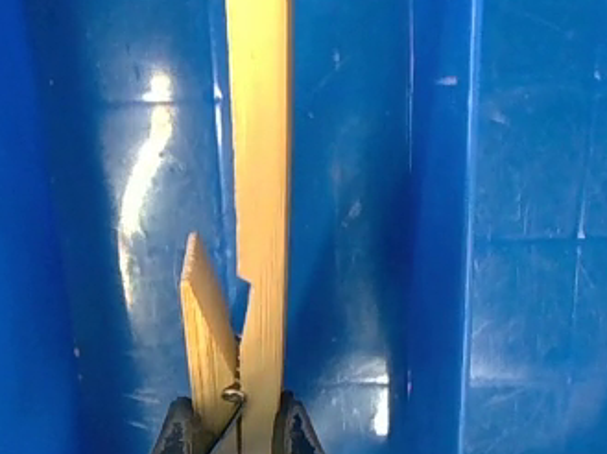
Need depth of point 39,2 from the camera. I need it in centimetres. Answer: 15.2cm
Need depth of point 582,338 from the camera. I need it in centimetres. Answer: 16.9cm
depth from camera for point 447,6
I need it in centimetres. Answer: 14.2cm
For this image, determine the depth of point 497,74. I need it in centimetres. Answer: 15.6cm
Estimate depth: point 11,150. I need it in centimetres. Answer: 13.9cm
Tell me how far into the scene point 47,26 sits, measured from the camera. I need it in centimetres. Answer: 15.3cm
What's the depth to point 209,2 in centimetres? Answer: 15.2cm
